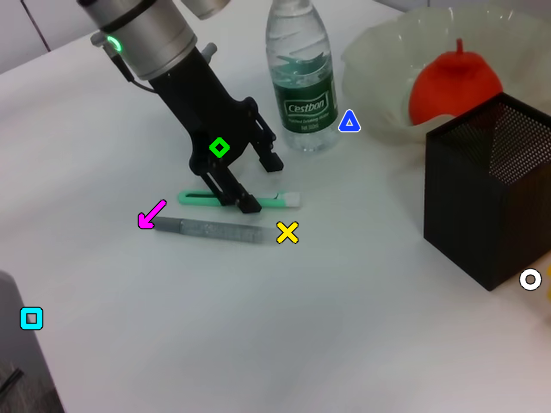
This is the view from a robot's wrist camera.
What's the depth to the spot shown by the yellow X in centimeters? 47.0 cm
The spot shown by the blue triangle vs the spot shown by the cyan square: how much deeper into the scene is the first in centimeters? 11.4 cm
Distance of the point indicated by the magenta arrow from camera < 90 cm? yes
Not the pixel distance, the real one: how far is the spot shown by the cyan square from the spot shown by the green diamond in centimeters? 22.1 cm
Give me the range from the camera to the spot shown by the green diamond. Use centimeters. 44.0 cm
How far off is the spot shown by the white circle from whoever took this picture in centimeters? 39.2 cm
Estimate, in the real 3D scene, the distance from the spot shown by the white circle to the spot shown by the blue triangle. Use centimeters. 25.7 cm
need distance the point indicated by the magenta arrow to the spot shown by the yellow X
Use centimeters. 14.9 cm
